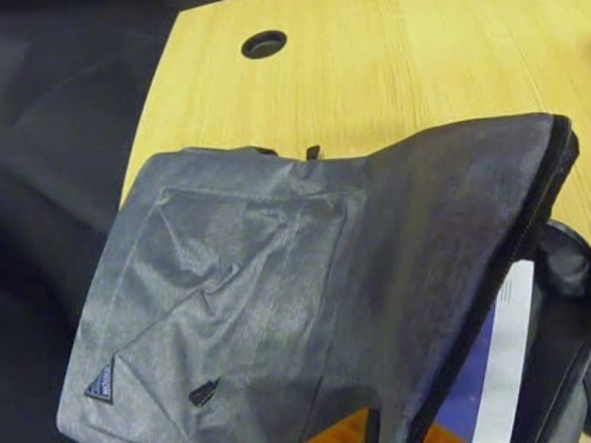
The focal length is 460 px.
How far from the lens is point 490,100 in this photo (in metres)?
0.385

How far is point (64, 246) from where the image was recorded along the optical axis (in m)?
0.613

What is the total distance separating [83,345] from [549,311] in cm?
35.0

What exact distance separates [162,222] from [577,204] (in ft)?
1.143

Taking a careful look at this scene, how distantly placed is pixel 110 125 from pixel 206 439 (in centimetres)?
51.4

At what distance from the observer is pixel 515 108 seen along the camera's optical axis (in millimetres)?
374

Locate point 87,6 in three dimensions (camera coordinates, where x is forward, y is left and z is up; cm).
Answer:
(50.4, 29.9, 32.8)

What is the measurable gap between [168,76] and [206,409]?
0.431 m

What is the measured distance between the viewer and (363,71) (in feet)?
1.435

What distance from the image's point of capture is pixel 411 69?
0.424m

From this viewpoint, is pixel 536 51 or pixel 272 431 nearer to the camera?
pixel 272 431

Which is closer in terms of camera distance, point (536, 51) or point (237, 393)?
point (237, 393)

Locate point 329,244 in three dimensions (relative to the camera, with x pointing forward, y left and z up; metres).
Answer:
(0.326, -0.025, -0.019)

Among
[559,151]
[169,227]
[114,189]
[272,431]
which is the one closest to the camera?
[559,151]

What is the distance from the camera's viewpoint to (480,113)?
0.381 meters

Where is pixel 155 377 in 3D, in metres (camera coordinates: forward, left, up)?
(0.299, 0.106, -0.125)

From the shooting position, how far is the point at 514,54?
1.325 feet

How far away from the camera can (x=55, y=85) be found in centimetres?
62.4

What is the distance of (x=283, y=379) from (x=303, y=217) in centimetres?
13.7

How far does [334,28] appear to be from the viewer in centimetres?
48.1

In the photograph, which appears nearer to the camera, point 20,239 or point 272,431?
point 272,431

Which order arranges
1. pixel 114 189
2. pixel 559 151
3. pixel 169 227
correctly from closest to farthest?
pixel 559 151, pixel 169 227, pixel 114 189

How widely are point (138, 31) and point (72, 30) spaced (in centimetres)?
10.2
